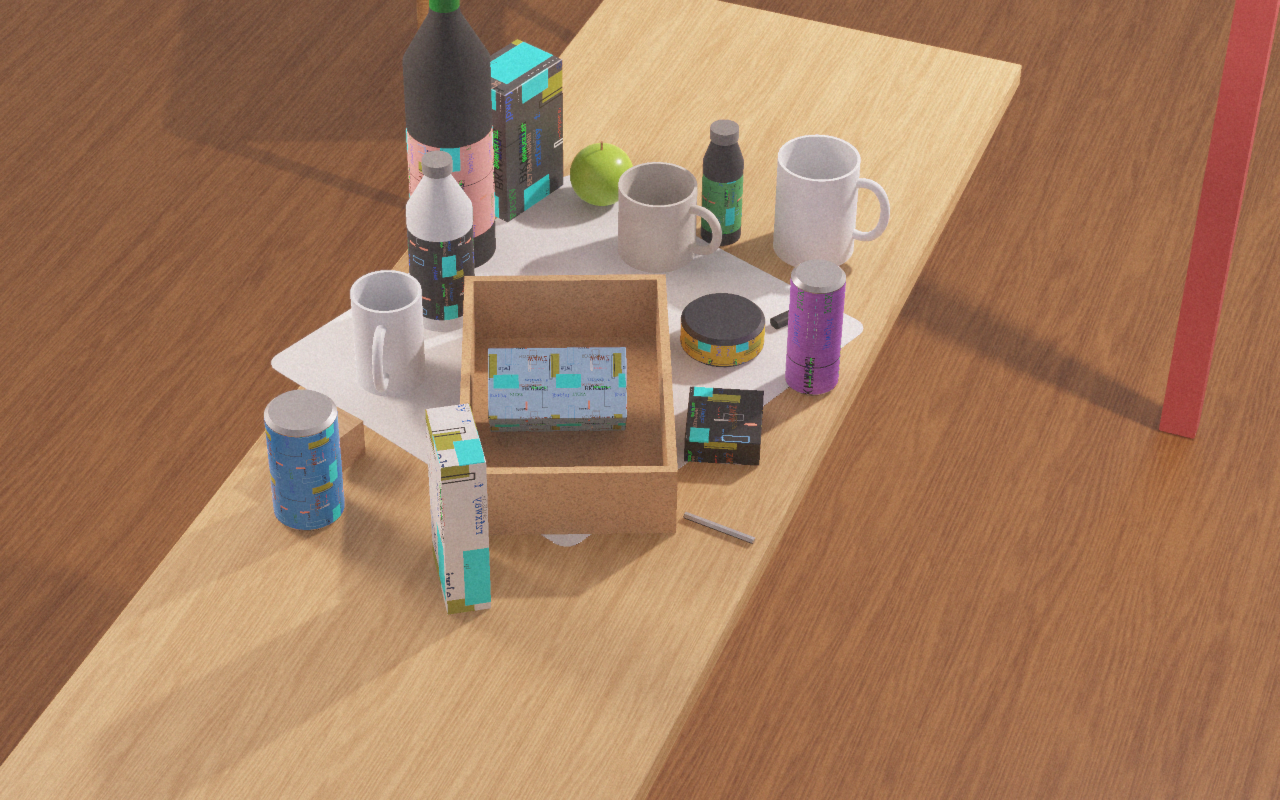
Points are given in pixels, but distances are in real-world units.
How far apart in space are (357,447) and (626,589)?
31.2 cm

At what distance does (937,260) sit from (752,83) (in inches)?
52.25

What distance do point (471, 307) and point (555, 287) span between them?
0.306ft

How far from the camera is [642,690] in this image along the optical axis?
227.6 cm

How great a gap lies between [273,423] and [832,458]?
65.81 inches

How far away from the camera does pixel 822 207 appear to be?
2.699m

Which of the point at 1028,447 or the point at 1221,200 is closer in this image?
the point at 1221,200

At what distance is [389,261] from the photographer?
4279 mm

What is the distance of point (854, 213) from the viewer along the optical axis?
2735 mm

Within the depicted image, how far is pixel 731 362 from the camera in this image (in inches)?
102.89

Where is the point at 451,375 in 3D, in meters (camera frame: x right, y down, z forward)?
(-0.187, -0.024, 2.607)

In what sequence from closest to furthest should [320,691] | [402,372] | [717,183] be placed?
[320,691] → [402,372] → [717,183]

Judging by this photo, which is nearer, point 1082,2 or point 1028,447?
point 1028,447

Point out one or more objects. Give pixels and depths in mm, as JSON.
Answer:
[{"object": "can", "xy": [722, 330], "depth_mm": 2611}]

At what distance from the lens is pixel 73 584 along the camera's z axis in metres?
3.683

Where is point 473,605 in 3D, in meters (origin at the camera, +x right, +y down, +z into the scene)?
(-0.149, 0.184, 2.344)

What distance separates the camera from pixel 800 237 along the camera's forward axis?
8.949ft

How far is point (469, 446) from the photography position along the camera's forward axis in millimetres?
2257
